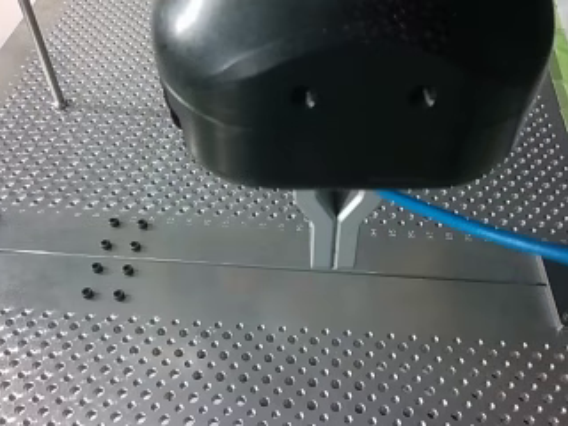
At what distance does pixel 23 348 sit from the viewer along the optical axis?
1.581 ft

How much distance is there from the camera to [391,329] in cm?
49.7

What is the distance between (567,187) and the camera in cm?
62.1

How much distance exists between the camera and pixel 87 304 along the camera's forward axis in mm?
513

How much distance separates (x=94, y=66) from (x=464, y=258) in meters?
0.56

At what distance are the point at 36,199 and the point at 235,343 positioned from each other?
28.9 centimetres

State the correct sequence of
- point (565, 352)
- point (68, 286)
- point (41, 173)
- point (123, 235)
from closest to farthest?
point (565, 352) → point (68, 286) → point (123, 235) → point (41, 173)

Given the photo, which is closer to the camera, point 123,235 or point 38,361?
point 38,361

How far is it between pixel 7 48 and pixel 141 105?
0.25 meters

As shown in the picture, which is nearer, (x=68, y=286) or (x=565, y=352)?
(x=565, y=352)

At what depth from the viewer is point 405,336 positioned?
1.611 ft

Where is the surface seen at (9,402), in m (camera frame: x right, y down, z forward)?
(-0.228, 0.157, 0.450)

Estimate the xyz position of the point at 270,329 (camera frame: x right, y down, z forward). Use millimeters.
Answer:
(-12, 108, 495)

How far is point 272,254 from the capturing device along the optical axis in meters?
0.55

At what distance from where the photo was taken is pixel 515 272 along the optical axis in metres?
0.54

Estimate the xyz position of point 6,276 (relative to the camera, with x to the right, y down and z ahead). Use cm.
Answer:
(-27.2, 6.2, 53.4)

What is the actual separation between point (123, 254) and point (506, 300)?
38.3 cm

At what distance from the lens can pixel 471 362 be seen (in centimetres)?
47.4

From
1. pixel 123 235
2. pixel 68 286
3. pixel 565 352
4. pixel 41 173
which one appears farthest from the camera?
pixel 41 173

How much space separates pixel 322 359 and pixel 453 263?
0.17 metres

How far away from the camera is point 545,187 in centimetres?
62.1

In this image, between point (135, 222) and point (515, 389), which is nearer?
point (515, 389)

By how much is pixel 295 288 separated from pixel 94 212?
239 mm
